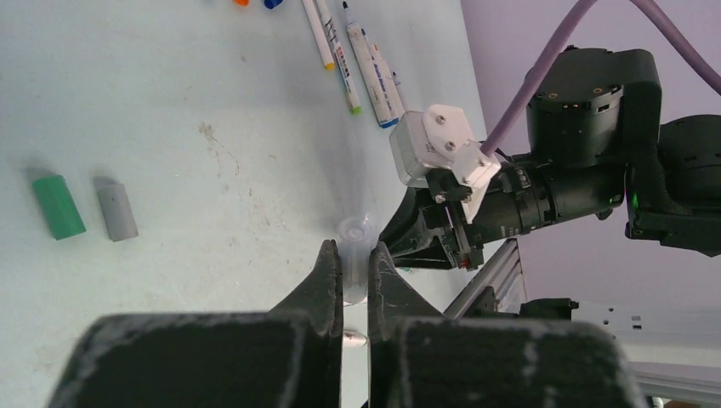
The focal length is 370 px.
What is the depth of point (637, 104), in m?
0.20
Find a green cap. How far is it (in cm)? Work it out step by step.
Pixel: (64, 220)
Edges: (45, 177), (70, 235)
Size in the image = sqrt((70 - 45)^2 + (235 - 177)^2) = 63 px
True size: about 3.0 cm
Distance = focal length * true size / size in the image = 370 * 3.0 / 63 = 17.6 cm
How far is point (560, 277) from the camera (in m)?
0.76
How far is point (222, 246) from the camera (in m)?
0.25
